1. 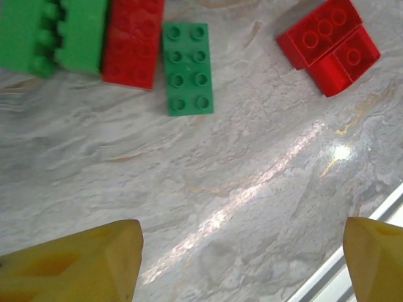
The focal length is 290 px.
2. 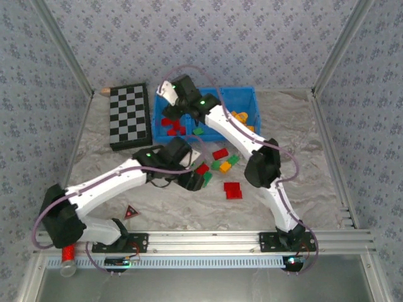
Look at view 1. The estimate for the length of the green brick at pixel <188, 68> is 63 millimetres.
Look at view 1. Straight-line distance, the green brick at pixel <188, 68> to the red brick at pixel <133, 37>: 41 millimetres.
